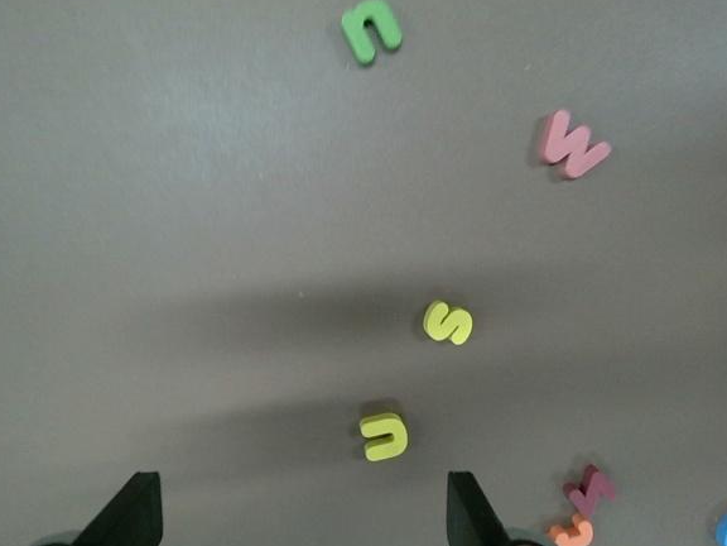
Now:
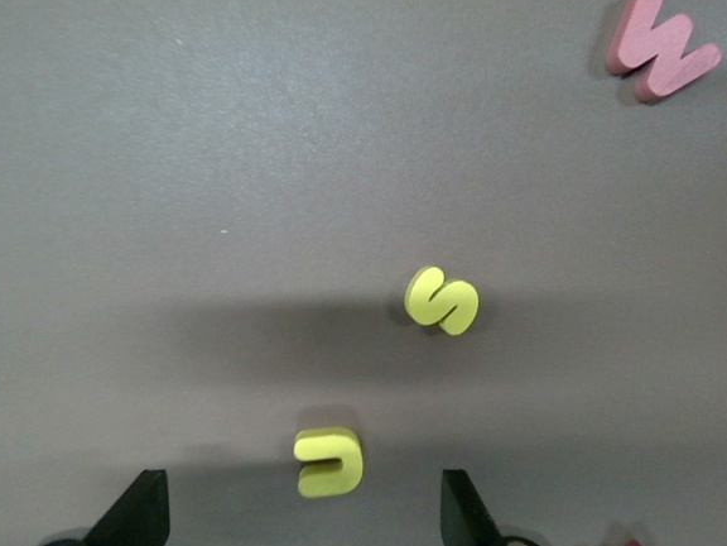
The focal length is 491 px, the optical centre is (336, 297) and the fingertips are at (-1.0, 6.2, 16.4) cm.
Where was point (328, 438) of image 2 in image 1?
[383, 421]
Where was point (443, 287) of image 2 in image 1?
[448, 315]
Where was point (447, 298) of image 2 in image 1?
[452, 321]
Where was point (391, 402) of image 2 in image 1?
[421, 392]
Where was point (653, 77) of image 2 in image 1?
[569, 166]
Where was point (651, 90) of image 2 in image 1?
[569, 174]
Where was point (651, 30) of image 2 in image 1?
[565, 137]
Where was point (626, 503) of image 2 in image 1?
[585, 436]
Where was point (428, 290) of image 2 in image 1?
[439, 317]
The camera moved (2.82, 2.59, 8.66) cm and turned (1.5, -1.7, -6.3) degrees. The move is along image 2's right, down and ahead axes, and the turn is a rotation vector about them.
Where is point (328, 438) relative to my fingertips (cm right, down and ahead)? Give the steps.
In image 1: (383, 421)
Lens distortion: small
With the camera's turn undone = (383, 421) rotated by (-1.5, 1.7, 6.3) degrees = (383, 440)
Shift in x = 383 − 328 = 55 px
Pixels from centre = 383 − 336 = 47 px
Depth = (focal length × move right − pixels from centre × move ahead) / shift = (491 × 2.82 − 47 × 8.66) / 55 = (1384.62 − 407.02) / 55 = 977.6 / 55 = 17.8 cm
Right of the camera = (x − centre x) × depth / focal length = (328 − 336) × 17.8 / 491 = -0.3 cm
Down from the camera = (y − centre y) × depth / focal length = (438 − 297) × 17.8 / 491 = 5.1 cm
From the fingertips = (right, down, depth) − fingertips = (-0.3, 5.1, 17.8) − (-1.0, 6.2, 16.4) = (0.7, -1.1, 1.4) cm
Would closing now pinch that exact spot? maybe
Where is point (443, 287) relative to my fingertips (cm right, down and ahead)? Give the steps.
In image 1: (448, 315)
Lens distortion: small
With the camera's turn undone = (448, 315) rotated by (-1.5, 1.7, 6.3) degrees = (460, 341)
Shift in y = 341 − 287 = 54 px
Pixels from centre = 341 − 297 = 44 px
Depth = (focal length × move down − pixels from centre × move ahead) / shift = (491 × 2.59 − 44 × 8.66) / 54 = (1271.69 − 381.04) / 54 = 890.65 / 54 = 16.5 cm
Right of the camera = (x − centre x) × depth / focal length = (443 − 336) × 16.5 / 491 = 3.6 cm
Down from the camera = (y − centre y) × depth / focal length = (287 − 297) × 16.5 / 491 = -0.3 cm
From the fingertips = (right, down, depth) − fingertips = (3.6, -0.3, 16.5) − (-1.0, 6.2, 16.4) = (4.6, -6.5, 0.1) cm
Would closing now pinch that exact spot? no
